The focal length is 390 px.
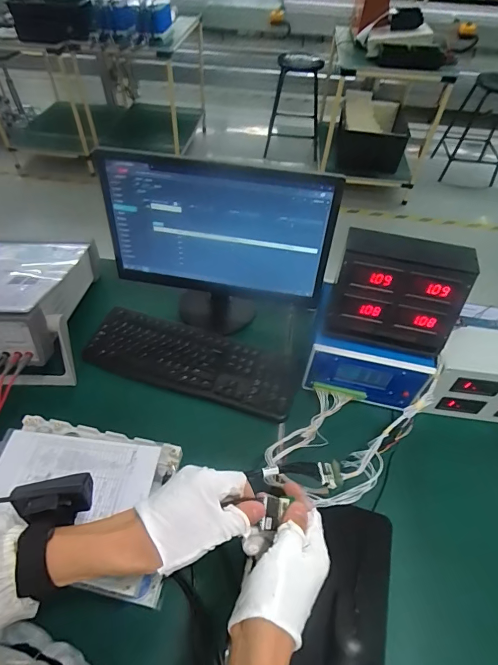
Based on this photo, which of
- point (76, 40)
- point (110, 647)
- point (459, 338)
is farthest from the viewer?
point (76, 40)

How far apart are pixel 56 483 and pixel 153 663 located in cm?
33.0

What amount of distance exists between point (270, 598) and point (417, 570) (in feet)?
1.40

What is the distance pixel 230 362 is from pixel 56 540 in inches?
19.28

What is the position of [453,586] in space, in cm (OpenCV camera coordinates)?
(32.0, 39.8, 61.6)

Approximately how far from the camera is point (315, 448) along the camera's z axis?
0.65 m

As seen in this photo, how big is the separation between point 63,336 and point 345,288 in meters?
0.52

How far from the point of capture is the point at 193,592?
1.844 feet

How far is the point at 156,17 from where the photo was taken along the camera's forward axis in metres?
2.24

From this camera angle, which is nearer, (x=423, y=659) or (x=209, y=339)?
(x=423, y=659)

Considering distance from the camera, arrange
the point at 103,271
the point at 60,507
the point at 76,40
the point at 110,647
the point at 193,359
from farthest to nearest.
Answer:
the point at 76,40 → the point at 103,271 → the point at 193,359 → the point at 110,647 → the point at 60,507

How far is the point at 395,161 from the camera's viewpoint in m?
2.28

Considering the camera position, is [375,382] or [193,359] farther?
[193,359]

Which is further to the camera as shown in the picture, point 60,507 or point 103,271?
point 103,271

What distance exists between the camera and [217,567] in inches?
22.72

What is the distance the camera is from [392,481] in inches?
26.56

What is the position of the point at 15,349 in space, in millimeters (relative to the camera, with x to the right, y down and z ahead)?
(-407, 29, 665)

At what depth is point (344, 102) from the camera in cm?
252.4

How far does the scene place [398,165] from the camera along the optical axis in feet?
7.50

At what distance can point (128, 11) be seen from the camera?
220.5 cm

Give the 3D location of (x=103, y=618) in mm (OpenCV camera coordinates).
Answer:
(-203, 395, 530)

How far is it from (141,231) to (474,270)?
23.16 inches

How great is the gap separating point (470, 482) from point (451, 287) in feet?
1.23
